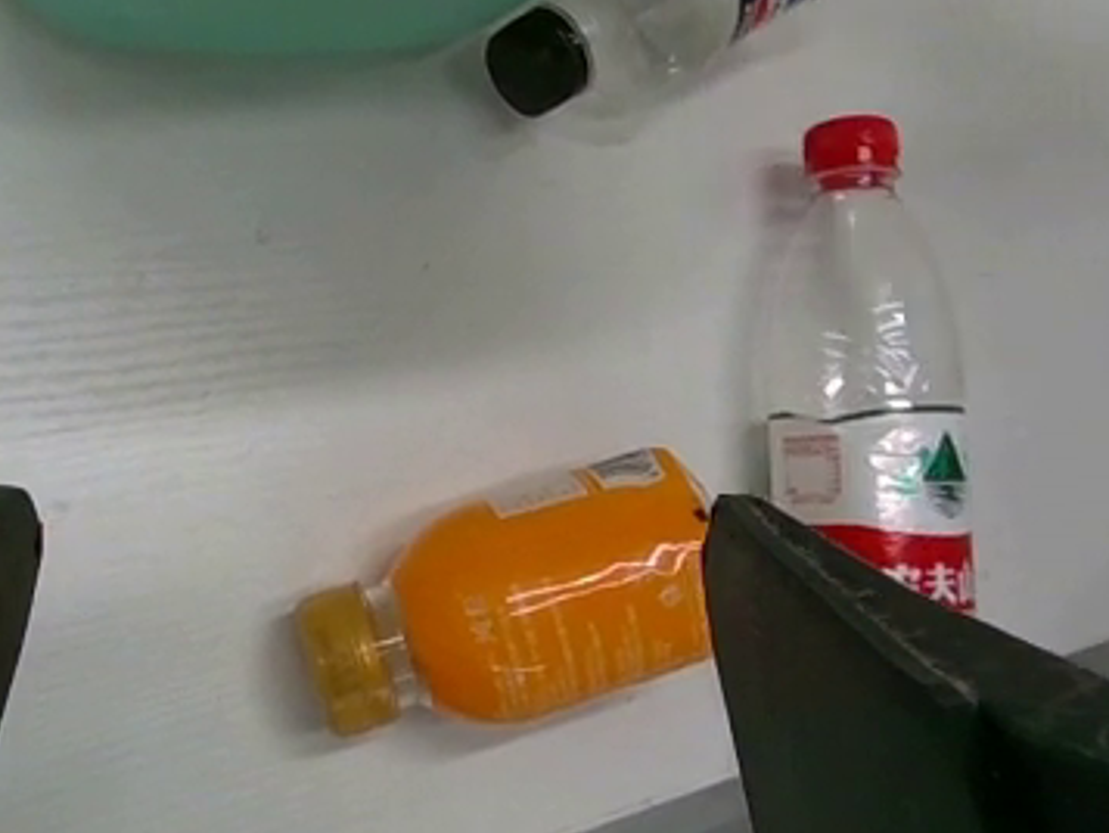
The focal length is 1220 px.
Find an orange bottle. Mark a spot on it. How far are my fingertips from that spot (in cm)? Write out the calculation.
Where the fingertips would meet: pixel (364, 519), depth ≈ 14.9 cm
Orange bottle: pixel (545, 595), depth ≈ 31.9 cm
Forward = object depth - fingertip depth = 31.9 - 14.9 = 17.0 cm
Right of the fingertips ≈ 4.1 cm
Down from the fingertips ≈ 3.9 cm
Distance = sqrt(forward^2 + right^2 + down^2) = sqrt(17.0^2 + 4.1^2 + 3.9^2) = 17.9 cm
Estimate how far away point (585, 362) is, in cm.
40.3
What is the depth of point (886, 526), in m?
0.38
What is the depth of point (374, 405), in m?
0.37
